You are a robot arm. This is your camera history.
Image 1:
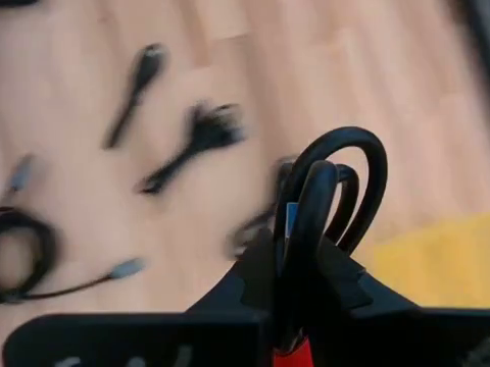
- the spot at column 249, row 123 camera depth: 0.35 m
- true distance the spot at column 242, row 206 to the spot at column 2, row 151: 0.24 m
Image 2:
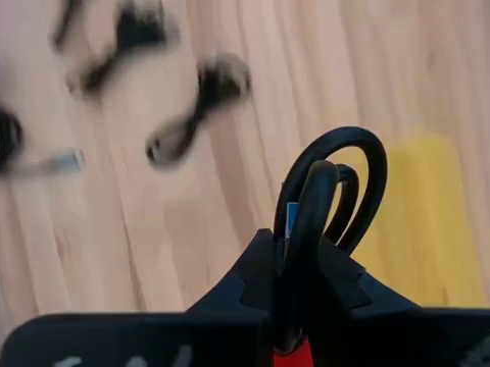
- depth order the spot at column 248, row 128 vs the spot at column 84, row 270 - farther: the spot at column 84, row 270
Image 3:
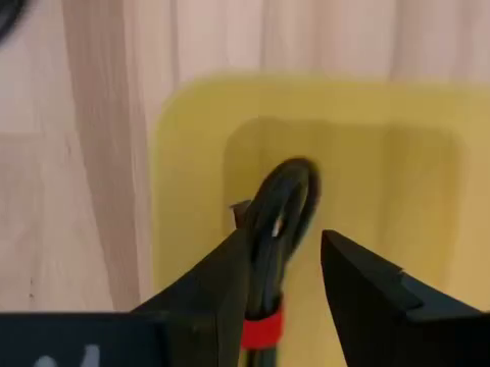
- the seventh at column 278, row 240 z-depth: 0.11 m
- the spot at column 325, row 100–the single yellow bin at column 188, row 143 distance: 0.07 m
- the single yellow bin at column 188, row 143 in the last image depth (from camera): 0.16 m
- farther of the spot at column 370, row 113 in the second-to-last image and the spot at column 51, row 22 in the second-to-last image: the spot at column 51, row 22 in the second-to-last image
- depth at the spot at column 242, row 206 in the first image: 0.35 m
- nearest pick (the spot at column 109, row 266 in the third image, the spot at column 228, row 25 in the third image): the spot at column 228, row 25 in the third image
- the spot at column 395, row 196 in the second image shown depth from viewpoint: 0.30 m
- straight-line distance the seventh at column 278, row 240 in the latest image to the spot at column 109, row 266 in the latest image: 0.11 m
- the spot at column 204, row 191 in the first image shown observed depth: 0.34 m
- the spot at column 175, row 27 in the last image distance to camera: 0.16 m
